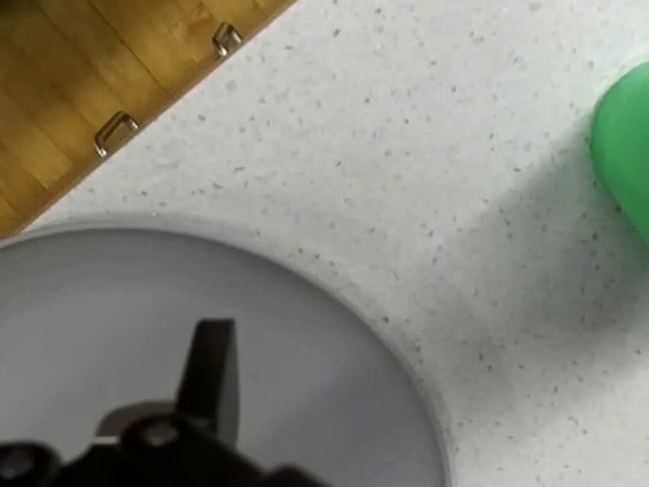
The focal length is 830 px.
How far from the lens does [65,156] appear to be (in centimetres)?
118.7

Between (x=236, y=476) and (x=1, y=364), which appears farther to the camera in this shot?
(x=1, y=364)

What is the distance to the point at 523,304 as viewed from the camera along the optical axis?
340 mm

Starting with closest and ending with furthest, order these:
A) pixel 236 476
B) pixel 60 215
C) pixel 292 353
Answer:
pixel 236 476, pixel 60 215, pixel 292 353

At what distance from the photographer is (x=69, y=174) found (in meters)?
1.197

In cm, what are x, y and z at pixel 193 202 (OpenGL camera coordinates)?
(-5.1, 1.6, -32.0)

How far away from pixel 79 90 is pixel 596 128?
971 millimetres

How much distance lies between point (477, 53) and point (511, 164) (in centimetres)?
4.4

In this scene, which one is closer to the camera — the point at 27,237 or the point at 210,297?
the point at 27,237

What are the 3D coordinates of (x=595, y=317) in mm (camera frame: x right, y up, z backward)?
(111, -30, -343)

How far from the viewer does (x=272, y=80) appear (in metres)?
0.304

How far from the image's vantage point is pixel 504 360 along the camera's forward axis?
349mm

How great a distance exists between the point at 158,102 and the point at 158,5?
0.436 ft

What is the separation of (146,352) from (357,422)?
9.4cm

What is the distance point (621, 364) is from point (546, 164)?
0.097m

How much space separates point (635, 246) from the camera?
33.3 centimetres

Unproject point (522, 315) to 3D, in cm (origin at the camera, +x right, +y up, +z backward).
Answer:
(8.1, -2.9, -34.2)

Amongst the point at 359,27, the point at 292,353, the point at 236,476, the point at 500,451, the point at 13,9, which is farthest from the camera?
the point at 13,9

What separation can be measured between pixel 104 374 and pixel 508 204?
17.8 cm

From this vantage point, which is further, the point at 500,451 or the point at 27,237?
the point at 500,451

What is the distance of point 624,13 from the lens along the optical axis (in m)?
0.300

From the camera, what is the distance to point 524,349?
348 millimetres

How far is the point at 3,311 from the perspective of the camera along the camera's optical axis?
327 millimetres
